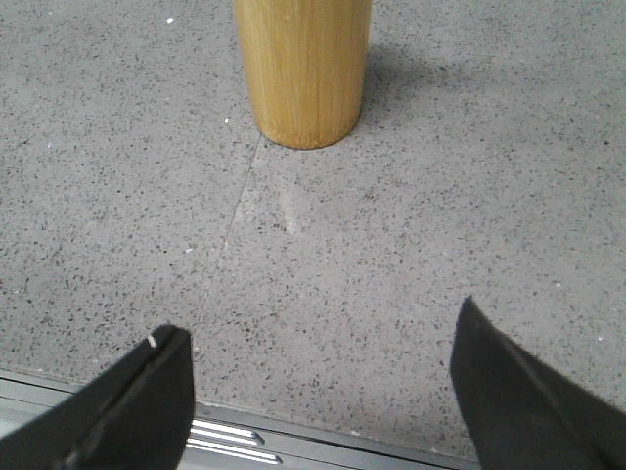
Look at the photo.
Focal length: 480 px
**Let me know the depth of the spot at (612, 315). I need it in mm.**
268 millimetres

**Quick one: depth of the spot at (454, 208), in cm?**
30.8 centimetres

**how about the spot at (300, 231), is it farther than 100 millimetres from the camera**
yes

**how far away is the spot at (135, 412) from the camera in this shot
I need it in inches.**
3.4 inches

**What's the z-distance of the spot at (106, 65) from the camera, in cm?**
38.8 centimetres

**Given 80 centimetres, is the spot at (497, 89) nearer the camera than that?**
yes

